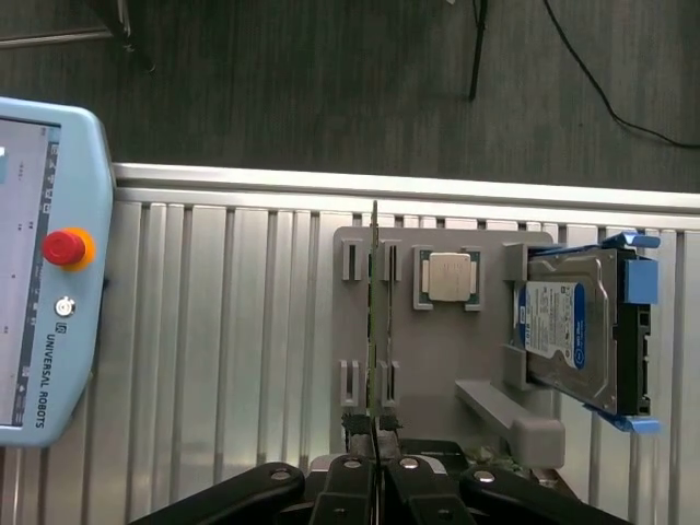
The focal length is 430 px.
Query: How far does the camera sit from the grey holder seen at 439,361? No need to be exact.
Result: It's about 400 millimeters away.
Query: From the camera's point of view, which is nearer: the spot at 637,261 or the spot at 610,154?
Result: the spot at 637,261
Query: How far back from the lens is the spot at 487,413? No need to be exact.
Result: The spot at 487,413 sits about 324 millimeters away.
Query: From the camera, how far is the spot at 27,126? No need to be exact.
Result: Somewhere near 370 millimeters.
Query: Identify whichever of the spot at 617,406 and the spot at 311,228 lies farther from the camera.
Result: The spot at 311,228 is more distant.
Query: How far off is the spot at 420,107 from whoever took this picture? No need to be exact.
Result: The spot at 420,107 sits about 1258 millimeters away.
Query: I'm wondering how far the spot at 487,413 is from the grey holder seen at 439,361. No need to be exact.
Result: About 82 millimeters, straight-line.
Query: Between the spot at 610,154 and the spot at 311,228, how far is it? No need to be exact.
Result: Looks like 1235 millimeters.
